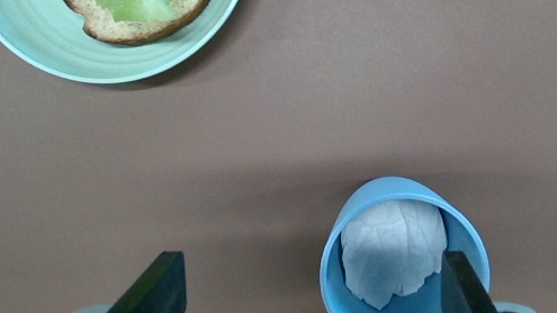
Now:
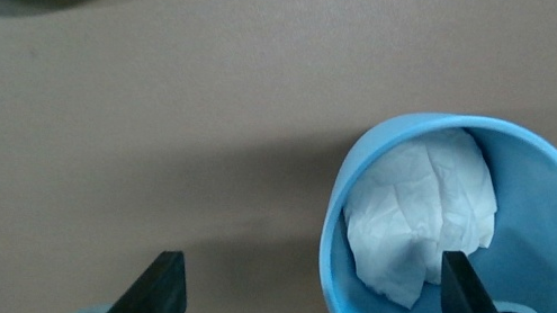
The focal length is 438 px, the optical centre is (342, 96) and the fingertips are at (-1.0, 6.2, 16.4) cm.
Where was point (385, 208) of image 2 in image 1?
[369, 241]
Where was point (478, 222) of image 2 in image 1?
[432, 255]
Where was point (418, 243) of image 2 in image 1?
[390, 267]
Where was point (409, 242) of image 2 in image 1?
[384, 266]
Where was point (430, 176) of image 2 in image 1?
[401, 221]
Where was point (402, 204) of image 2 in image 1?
[381, 239]
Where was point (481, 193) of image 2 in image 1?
[435, 234]
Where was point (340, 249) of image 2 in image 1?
[335, 266]
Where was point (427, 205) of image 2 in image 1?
[397, 241]
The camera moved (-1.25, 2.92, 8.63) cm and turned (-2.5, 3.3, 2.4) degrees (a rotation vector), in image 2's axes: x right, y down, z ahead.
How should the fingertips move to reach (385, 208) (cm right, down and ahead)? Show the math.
Match in image 1: (369, 241)
Lens distortion: small
Corrected for the turn = (369, 241) rotated by (2.5, -3.3, -2.4) degrees = (349, 219)
Shift in x = 349 − 385 = -36 px
Pixels from centre = 349 − 342 = 7 px
Depth = (focal length × move right − pixels from centre × move ahead) ÷ shift = (438 × (-1.25) − 7 × 8.63) ÷ (-36) = (-547.5 − 60.41) ÷ (-36) = -607.91 ÷ (-36) = 16.9 cm
Right of the camera = (x − centre x) × depth ÷ focal length = (385 − 342) × 16.9 ÷ 438 = 1.7 cm
Down from the camera = (y − centre y) × depth ÷ focal length = (208 − 96) × 16.9 ÷ 438 = 4.3 cm
Offset = (right, down, depth) − fingertips = (1.7, 4.3, 16.9) − (-1.0, 6.2, 16.4) = (2.7, -1.9, 0.5) cm
Would the fingertips close on that exact spot? maybe
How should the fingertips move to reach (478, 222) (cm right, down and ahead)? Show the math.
Match in image 1: (432, 255)
Lens distortion: small
Corrected for the turn = (432, 255) rotated by (2.5, -3.3, -2.4) degrees = (411, 229)
Shift in x = 411 − 478 = -67 px
Pixels from centre = 411 − 342 = 69 px
Depth = (focal length × move right − pixels from centre × move ahead) ÷ shift = (438 × (-1.25) − 69 × 8.63) ÷ (-67) = (-547.5 − 595.47) ÷ (-67) = -1142.97 ÷ (-67) = 17.1 cm
Right of the camera = (x − centre x) × depth ÷ focal length = (478 − 342) × 17.1 ÷ 438 = 5.3 cm
Down from the camera = (y − centre y) × depth ÷ focal length = (222 − 96) × 17.1 ÷ 438 = 4.9 cm
Offset = (right, down, depth) − fingertips = (5.3, 4.9, 17.1) − (-1.0, 6.2, 16.4) = (6.3, -1.3, 0.7) cm
Would the fingertips close on that exact spot? no
